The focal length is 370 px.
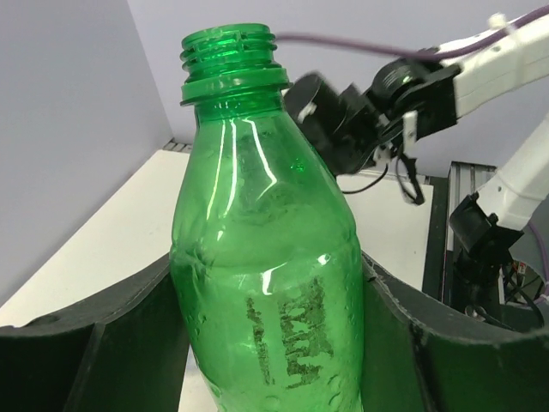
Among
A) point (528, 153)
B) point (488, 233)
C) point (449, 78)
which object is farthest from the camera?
point (488, 233)

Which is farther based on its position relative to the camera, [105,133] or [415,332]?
[105,133]

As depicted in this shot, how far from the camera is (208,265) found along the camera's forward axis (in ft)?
0.300

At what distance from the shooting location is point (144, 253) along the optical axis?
2.397ft

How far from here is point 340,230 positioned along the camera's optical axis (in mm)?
98

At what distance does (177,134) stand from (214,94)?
3.356 feet

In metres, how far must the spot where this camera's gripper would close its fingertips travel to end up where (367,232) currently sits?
0.584

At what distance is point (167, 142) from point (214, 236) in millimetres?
1021

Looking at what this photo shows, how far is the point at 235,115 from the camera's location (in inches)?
3.65

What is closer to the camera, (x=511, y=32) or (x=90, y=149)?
(x=511, y=32)

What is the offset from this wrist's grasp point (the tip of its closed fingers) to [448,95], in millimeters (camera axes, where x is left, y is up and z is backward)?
(-162, 121, -190)

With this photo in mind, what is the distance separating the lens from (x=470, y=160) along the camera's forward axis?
795 mm

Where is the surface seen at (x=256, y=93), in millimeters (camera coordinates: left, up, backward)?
(4, 28, -93)

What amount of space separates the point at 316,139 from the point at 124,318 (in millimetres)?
299

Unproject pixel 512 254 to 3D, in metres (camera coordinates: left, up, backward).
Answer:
(-0.413, -0.084, -0.624)

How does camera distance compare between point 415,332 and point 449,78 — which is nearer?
point 415,332

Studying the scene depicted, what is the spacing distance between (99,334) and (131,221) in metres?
0.783

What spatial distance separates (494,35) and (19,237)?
790 millimetres

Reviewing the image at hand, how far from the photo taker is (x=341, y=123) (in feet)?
1.163

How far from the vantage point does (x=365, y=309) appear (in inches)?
4.33

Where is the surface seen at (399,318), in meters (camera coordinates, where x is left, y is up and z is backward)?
(-0.027, -0.024, -0.079)

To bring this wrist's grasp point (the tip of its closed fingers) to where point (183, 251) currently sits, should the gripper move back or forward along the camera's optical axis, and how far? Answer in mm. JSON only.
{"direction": "back", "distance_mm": 52}

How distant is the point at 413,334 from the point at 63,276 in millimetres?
776

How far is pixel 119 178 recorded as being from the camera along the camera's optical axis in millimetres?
903

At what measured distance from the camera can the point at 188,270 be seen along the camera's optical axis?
0.096m

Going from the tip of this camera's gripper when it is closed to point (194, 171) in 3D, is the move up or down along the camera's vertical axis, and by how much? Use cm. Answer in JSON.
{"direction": "up", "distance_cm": 2.8}

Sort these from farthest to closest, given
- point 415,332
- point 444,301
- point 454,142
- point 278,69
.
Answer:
point 454,142 > point 444,301 > point 278,69 > point 415,332
